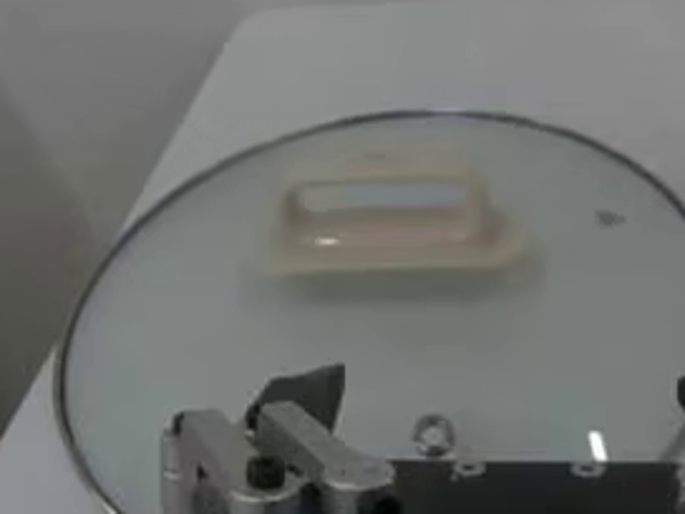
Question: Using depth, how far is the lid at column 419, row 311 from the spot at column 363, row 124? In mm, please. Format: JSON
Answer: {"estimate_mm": 161}

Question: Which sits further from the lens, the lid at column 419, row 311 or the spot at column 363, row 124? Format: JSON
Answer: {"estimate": "spot at column 363, row 124"}

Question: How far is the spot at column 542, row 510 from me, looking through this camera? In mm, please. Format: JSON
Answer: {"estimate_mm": 148}

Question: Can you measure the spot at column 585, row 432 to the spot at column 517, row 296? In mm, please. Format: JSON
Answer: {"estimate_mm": 74}

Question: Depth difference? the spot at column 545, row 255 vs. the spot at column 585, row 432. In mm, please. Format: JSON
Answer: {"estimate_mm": 74}

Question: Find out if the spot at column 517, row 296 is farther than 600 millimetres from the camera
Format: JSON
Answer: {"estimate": false}

